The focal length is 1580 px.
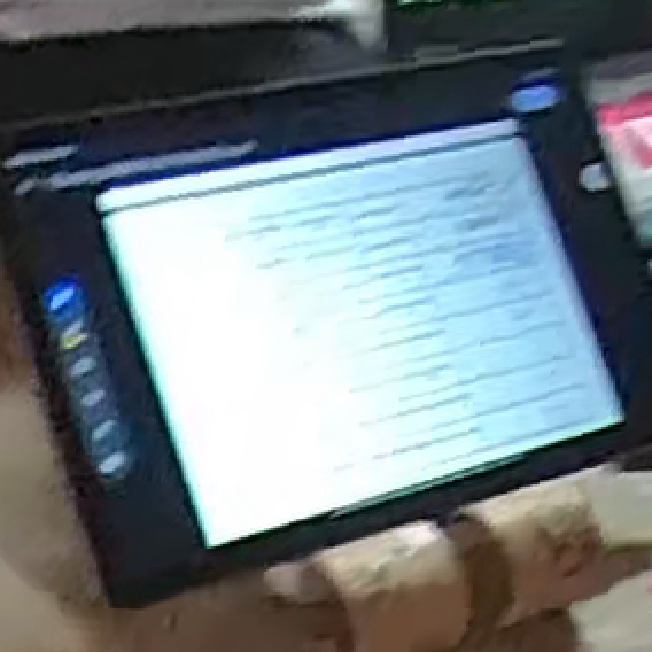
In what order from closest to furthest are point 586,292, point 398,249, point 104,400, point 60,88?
point 104,400 < point 398,249 < point 586,292 < point 60,88

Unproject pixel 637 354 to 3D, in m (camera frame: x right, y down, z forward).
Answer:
(0.126, 0.012, 0.638)

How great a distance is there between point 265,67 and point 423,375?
10.41 inches

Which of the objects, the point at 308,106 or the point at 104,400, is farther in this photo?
the point at 308,106

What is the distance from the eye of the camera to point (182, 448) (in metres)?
0.523

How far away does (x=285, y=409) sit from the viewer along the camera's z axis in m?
0.541

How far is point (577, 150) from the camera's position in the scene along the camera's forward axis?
63.1cm

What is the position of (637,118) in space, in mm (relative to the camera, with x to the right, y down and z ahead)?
(171, -114, 869)

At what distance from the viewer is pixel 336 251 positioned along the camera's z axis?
56.4 centimetres

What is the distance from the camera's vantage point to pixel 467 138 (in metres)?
0.602

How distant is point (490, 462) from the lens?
561 mm

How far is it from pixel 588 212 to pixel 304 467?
0.577 feet

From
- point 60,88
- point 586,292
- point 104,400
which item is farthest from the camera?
point 60,88

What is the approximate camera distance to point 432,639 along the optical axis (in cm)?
51.7

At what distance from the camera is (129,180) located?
53.9 cm

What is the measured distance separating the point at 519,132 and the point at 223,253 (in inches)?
5.45

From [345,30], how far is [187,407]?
31.6 centimetres

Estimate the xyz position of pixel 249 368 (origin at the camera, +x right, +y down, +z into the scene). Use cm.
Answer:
(-2.6, 1.5, 54.1)

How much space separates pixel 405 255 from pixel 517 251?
0.161 feet

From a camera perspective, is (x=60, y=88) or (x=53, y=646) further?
(x=60, y=88)

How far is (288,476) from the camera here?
1.740 feet

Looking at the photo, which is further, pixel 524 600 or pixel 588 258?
pixel 588 258

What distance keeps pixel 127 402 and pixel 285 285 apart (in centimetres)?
7.5
